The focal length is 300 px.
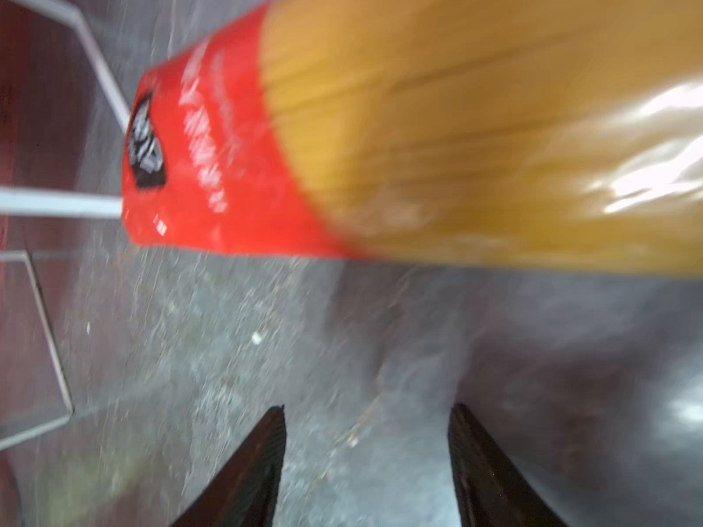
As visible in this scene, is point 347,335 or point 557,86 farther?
point 347,335

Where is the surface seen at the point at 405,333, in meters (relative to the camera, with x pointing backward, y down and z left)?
(-0.104, 0.023, -0.019)

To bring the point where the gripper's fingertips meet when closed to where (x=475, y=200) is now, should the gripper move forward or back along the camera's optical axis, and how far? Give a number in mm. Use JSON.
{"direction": "back", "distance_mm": 27}

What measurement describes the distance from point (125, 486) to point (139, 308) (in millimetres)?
150

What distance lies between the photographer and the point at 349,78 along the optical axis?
0.08 meters

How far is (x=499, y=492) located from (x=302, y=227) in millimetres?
84

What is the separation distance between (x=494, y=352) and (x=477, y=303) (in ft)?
0.05

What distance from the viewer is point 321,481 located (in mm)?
131

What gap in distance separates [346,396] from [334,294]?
0.127 ft

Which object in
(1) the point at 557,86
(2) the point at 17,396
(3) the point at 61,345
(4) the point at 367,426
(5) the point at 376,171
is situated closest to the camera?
(1) the point at 557,86

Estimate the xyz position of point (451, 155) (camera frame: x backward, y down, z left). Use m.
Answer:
(-0.068, -0.024, -0.024)

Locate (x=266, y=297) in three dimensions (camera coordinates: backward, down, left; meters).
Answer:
(-0.143, 0.015, 0.040)

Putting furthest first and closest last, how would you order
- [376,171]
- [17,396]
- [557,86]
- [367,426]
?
[17,396]
[367,426]
[376,171]
[557,86]

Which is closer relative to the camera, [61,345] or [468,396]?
[468,396]

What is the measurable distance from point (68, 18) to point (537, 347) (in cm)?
38.2

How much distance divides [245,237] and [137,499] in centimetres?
25.5

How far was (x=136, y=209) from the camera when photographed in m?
0.14

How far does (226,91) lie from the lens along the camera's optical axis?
10.1cm

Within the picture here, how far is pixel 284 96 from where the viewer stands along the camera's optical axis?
89 millimetres

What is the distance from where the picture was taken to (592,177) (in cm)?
5.6

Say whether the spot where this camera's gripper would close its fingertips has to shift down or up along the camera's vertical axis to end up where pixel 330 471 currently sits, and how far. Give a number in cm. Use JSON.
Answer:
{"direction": "down", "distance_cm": 3.4}

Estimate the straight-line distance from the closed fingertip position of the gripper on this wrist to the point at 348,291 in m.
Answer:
0.04

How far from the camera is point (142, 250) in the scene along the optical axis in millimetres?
213

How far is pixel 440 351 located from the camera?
0.10m

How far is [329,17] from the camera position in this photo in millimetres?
77

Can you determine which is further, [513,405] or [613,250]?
[513,405]

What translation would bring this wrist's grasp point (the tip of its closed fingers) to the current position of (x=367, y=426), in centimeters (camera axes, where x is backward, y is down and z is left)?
(-2.0, 1.0, -0.4)
